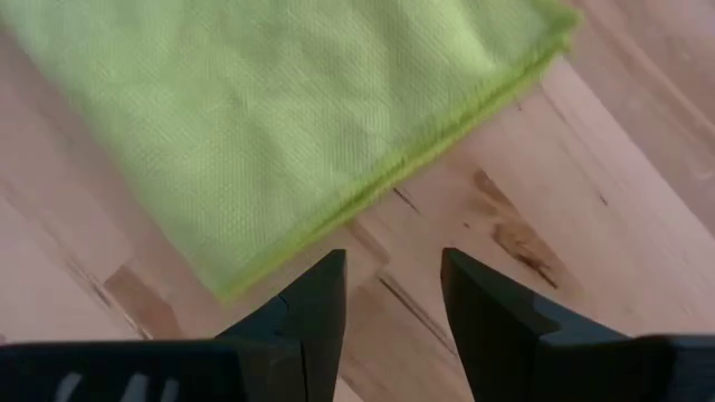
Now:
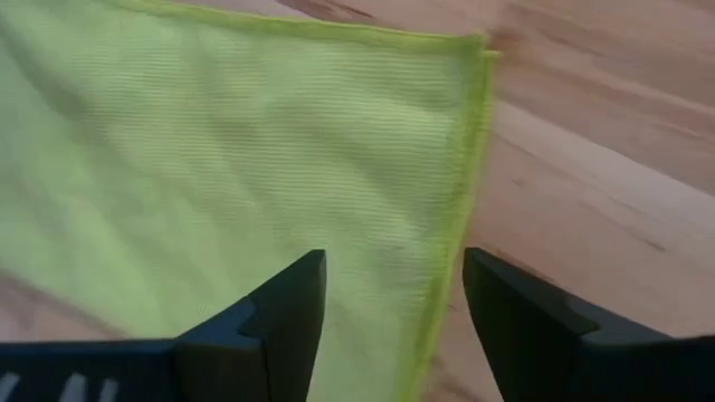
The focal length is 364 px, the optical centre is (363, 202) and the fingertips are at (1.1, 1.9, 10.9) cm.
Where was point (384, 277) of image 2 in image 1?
[335, 151]
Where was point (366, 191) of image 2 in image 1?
[376, 66]
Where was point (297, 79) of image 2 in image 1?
out of view
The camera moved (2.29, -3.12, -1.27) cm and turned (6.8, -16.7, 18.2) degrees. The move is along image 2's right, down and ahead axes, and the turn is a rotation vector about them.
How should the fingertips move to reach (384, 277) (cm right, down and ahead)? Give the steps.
Match in image 1: (335, 151)
Lens distortion: small
With the camera's turn undone = (335, 151) rotated by (-6.8, 16.7, -18.2) degrees = (433, 188)
Parallax in y = 188 - 277 = -89 px
Pixels from centre = 188 - 202 = -14 px
Depth = (focal length * move down - pixels from centre * move ahead) / parallax = (364 * (-3.12) - (-14) * (-1.27)) / (-89) = (-1135.68 - 17.78) / (-89) = -1153.46 / (-89) = 13.0 cm
Right of the camera = (x - centre x) * depth / focal length = (384 - 363) * 13.0 / 364 = 0.8 cm
Down from the camera = (y - centre y) * depth / focal length = (277 - 202) * 13.0 / 364 = 2.7 cm
From the fingertips = (right, down, depth) - fingertips = (0.8, 2.7, 13.0) - (1.1, 1.9, 10.9) = (-0.3, 0.8, 2.1) cm
Would closing now pinch that exact spot? no
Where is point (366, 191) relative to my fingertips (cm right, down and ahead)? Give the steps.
Match in image 1: (376, 66)
Lens distortion: small
With the camera's turn undone = (376, 66) rotated by (-6.8, 16.7, -18.2) degrees = (445, 95)
Parallax in y = 95 - 191 = -96 px
Pixels from centre = 95 - 202 = -107 px
Depth = (focal length * move down - pixels from centre * move ahead) / parallax = (364 * (-3.12) - (-107) * (-1.27)) / (-96) = (-1135.68 - 135.89) / (-96) = -1271.57 / (-96) = 13.2 cm
Right of the camera = (x - centre x) * depth / focal length = (366 - 363) * 13.2 / 364 = 0.1 cm
Down from the camera = (y - centre y) * depth / focal length = (191 - 202) * 13.2 / 364 = -0.4 cm
From the fingertips = (right, down, depth) - fingertips = (0.1, -0.4, 13.2) - (1.1, 1.9, 10.9) = (-1.0, -2.3, 2.3) cm
Would closing now pinch that exact spot? no
